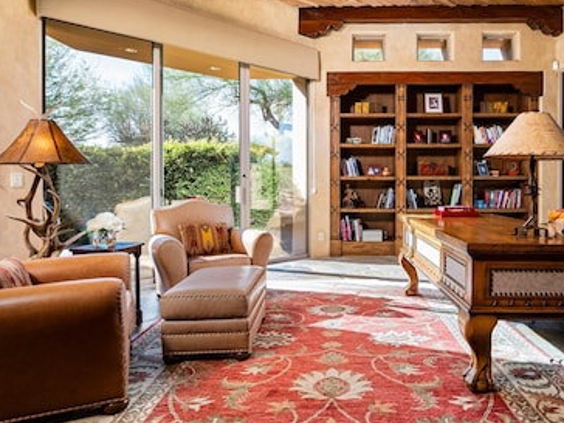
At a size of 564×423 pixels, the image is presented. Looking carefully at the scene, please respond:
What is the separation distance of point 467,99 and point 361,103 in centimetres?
143

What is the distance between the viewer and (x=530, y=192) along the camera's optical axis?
252 cm

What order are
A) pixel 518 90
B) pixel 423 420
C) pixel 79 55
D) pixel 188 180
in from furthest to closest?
pixel 518 90, pixel 188 180, pixel 79 55, pixel 423 420

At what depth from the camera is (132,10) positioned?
15.2 ft

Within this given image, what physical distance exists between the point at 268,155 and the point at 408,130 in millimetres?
2048

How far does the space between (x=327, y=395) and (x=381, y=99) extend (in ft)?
17.1

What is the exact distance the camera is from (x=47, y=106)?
4.32 meters

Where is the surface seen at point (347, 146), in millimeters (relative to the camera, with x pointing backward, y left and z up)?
(-6429, -911, 889)

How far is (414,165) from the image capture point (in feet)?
21.9

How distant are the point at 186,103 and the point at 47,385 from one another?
364 centimetres

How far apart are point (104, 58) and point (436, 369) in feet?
13.0

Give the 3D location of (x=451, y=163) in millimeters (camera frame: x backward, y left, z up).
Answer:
(-6566, -2420, 684)

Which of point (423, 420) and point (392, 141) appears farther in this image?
point (392, 141)

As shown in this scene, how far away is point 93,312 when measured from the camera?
2125mm

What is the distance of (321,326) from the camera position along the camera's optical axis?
134 inches

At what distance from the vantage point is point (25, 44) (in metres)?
4.02

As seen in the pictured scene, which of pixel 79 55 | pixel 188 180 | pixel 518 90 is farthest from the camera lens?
pixel 518 90

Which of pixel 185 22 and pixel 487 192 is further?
pixel 487 192

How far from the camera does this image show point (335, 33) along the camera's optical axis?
641 cm

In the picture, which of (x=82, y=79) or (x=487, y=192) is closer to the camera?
(x=82, y=79)

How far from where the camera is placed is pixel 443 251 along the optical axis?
2654 mm

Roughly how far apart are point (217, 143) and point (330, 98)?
5.96 ft

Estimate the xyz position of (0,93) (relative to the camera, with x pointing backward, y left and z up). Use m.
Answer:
(-3.78, 2.05, 0.88)
